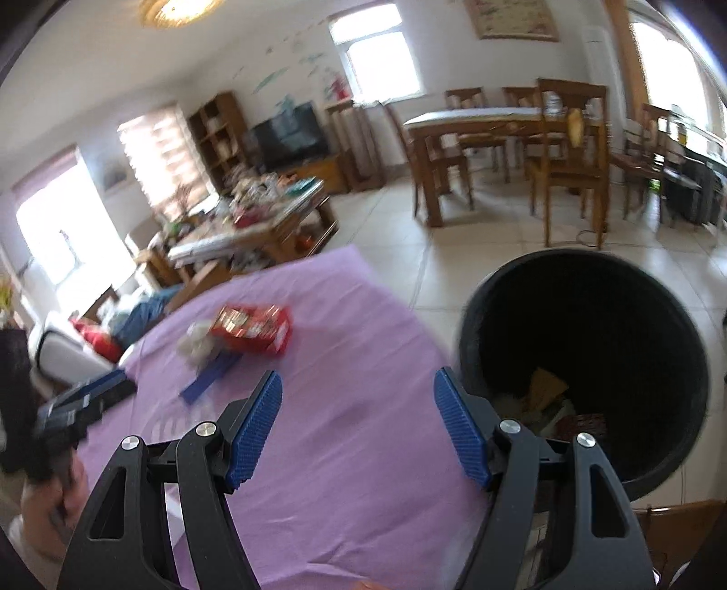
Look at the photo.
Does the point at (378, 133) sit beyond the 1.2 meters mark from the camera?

yes

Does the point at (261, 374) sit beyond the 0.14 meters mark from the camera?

yes

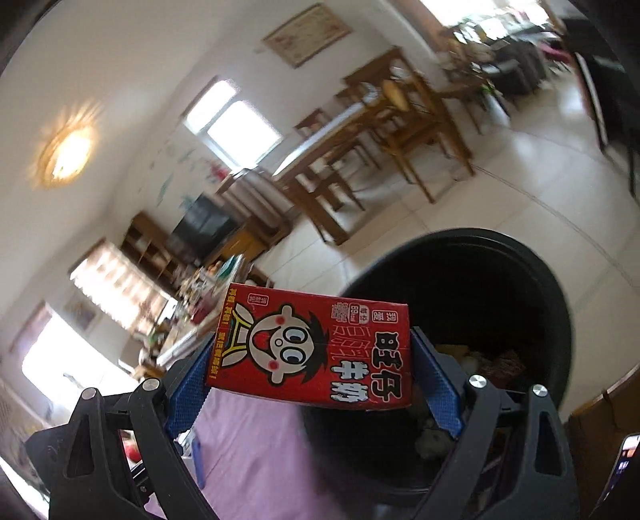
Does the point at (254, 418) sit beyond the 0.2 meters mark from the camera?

yes

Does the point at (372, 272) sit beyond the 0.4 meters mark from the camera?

no

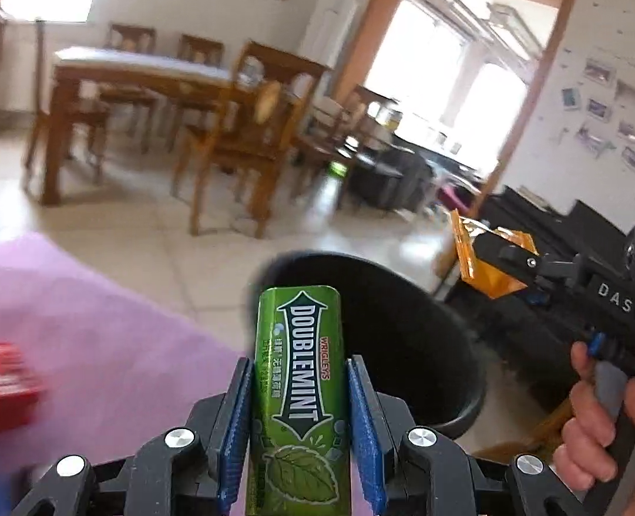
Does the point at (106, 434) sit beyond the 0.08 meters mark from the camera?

yes

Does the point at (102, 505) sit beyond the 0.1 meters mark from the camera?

no

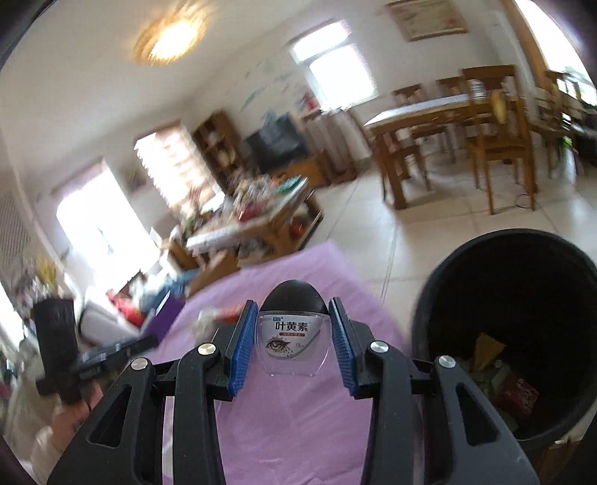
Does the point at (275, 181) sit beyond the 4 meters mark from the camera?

no

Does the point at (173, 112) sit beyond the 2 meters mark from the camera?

yes

